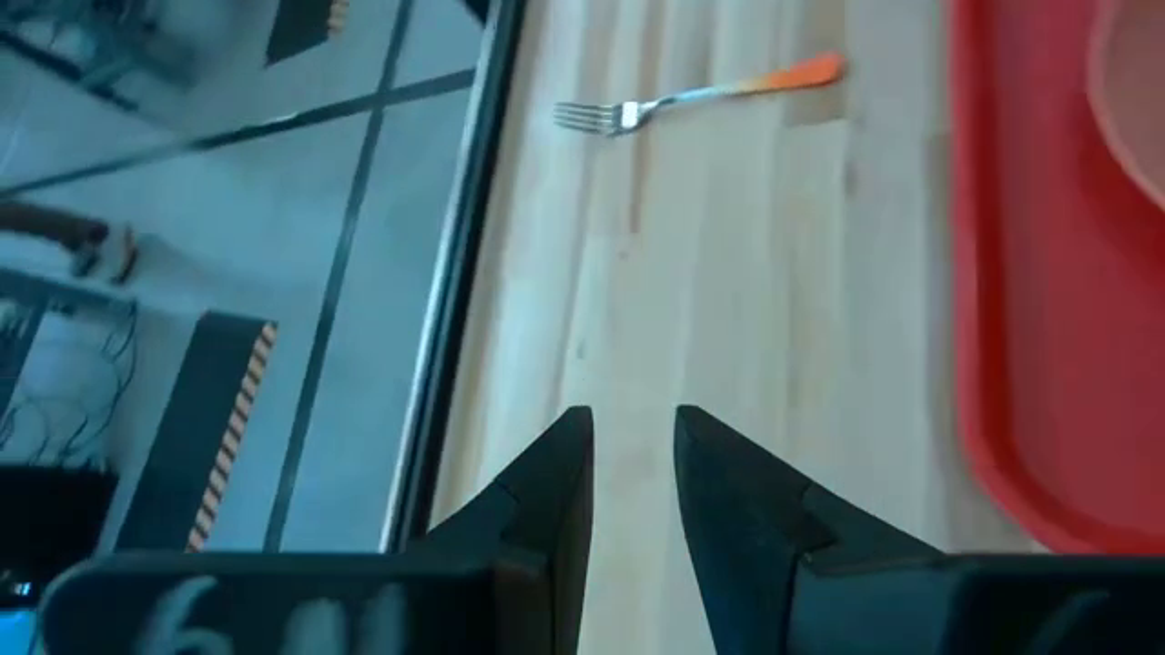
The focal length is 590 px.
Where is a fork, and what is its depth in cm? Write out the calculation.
Location: (601, 119)
Endpoints: (559, 124), (841, 72)
Span in the image = sqrt((841 - 559)**2 + (124 - 72)**2) = 287 px
Real span ~ 21.5 cm
Distance = focal length * real span / span in the image = 590 * 21.5 / 287 = 44.2 cm
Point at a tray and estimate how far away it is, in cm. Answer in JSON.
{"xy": [1058, 224], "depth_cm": 30.2}
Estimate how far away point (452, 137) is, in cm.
189.5
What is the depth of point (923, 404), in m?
0.31
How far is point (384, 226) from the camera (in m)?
1.94
